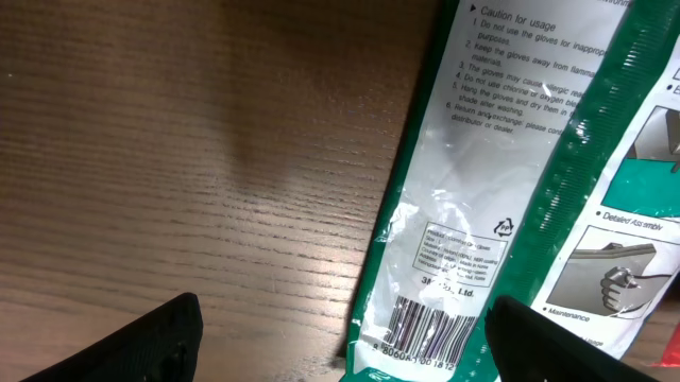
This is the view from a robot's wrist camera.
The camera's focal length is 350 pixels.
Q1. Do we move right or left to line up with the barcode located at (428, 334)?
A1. right

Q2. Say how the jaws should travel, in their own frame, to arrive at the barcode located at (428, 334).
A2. 4.0 centimetres right, then 5.6 centimetres down, then 4.2 centimetres forward

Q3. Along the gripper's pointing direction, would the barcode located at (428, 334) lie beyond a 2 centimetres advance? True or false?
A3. true

